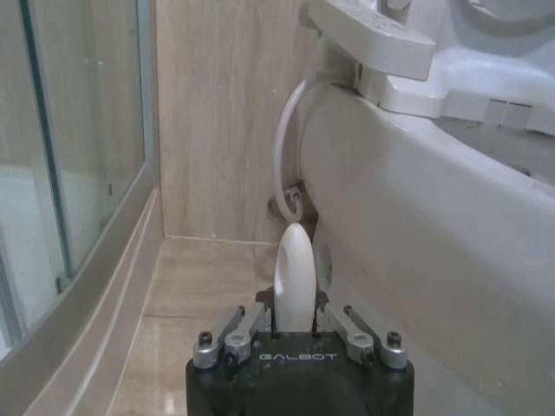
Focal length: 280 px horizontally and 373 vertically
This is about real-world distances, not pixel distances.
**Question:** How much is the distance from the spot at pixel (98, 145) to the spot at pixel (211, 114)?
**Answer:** approximately 10.6 in

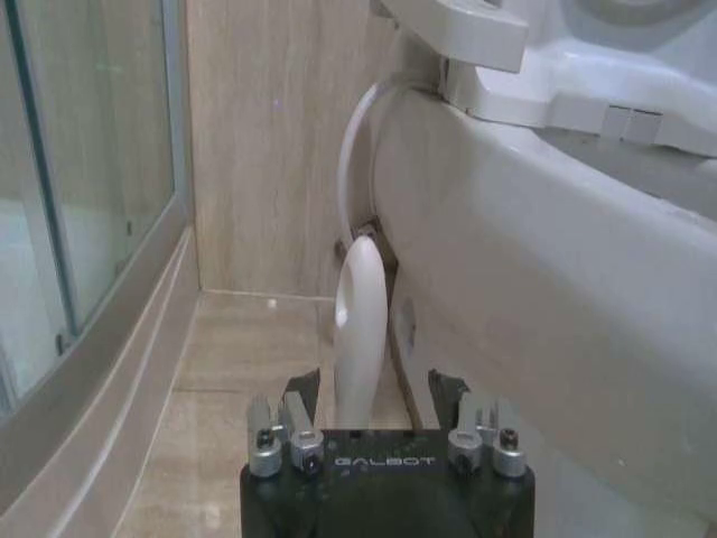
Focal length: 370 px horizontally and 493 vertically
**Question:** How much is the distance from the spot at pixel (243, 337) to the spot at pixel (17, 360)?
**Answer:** approximately 15.7 in

